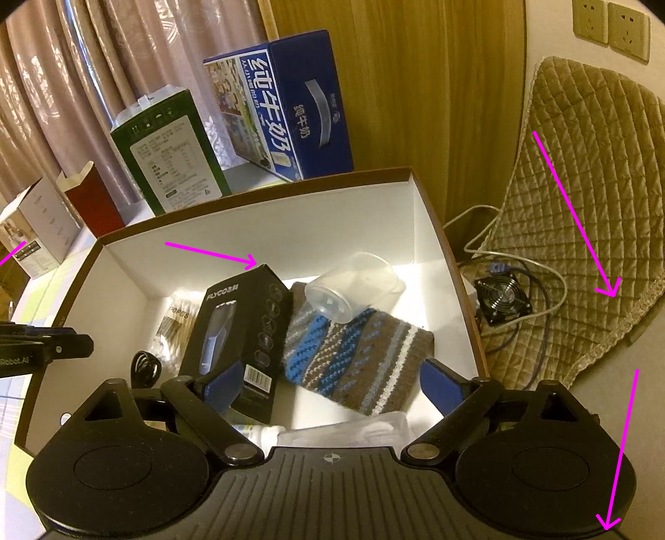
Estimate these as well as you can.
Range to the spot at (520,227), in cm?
58.7 cm
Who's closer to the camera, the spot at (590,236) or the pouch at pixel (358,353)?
the pouch at pixel (358,353)
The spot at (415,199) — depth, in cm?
24.7 cm
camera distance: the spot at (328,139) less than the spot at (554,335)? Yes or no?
yes
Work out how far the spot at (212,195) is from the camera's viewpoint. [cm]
45.6 cm
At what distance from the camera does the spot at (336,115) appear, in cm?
38.4 cm
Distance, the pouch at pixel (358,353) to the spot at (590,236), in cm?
46.1 cm
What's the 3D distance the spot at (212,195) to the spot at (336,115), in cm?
23.0 cm
